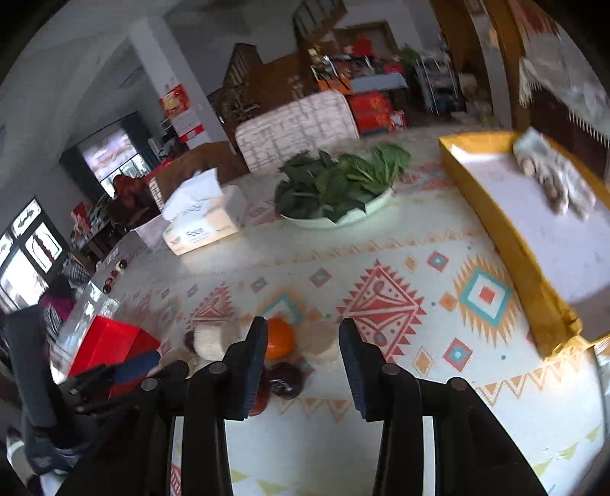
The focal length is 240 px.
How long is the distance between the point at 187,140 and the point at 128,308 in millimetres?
2555

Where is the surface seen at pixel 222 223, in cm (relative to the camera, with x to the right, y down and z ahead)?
(-12.1, -6.2, 34.0)

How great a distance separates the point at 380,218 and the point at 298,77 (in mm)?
3743

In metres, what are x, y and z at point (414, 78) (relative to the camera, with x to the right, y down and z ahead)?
(1.749, -2.860, 2.454)

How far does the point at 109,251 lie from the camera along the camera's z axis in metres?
3.221

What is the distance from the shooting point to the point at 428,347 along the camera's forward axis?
0.458 feet

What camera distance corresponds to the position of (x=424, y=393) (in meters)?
0.062

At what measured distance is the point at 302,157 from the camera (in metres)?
0.343

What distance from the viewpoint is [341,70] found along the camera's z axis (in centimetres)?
193.3

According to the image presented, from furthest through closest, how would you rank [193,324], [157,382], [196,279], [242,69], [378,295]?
1. [242,69]
2. [196,279]
3. [193,324]
4. [378,295]
5. [157,382]

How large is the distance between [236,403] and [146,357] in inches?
7.31

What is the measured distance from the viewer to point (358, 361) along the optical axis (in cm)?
8.0

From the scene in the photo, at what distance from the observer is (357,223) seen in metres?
0.264

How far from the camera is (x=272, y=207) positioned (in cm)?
37.8

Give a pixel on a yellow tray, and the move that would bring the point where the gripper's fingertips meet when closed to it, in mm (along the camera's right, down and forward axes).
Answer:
(495,221), offset (169, -73, 21)

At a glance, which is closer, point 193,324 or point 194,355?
point 194,355

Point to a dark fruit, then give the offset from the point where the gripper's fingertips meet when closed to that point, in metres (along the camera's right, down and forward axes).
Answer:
(285, 379), offset (-0.012, 0.041, 0.014)

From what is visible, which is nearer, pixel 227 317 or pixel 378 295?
pixel 378 295

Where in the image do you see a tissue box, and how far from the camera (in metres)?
(201, 217), 0.336 metres

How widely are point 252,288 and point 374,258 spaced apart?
0.133 m
